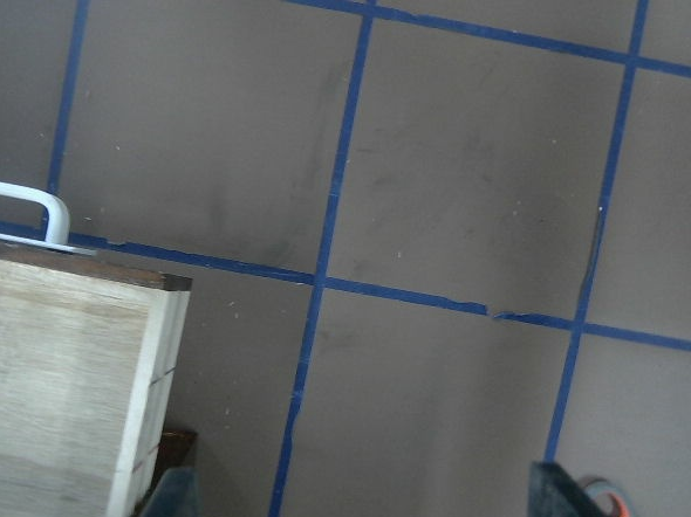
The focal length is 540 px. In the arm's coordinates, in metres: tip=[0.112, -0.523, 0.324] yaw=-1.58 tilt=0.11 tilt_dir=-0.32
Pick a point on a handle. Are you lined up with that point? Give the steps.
Handle: at (56, 233)
Where the gripper would land: (324, 345)
Gap right in the picture ≈ -0.164 m
Gap up in the picture ≈ 0.090 m
Picture right, in the arm's axes = (cos(yaw), sin(yaw)) = (cos(-1.58), sin(-1.58)) = (-0.009, -1.000)
Picture up, in the arm's axes = (-sin(yaw), cos(yaw)) = (1.000, -0.009)
Move = gap right × picture right + gap up × picture up = -0.164 × (-0.009, -1.000) + 0.090 × (1.000, -0.009) = (0.091, 0.163) m
Target = tip + move = (0.112, -0.523) + (0.091, 0.163) = (0.203, -0.360) m
Length of the move = √(0.091² + 0.163²) = 0.187 m
Lined up (within 0.02 m)? 0.187 ≥ 0.02, so no
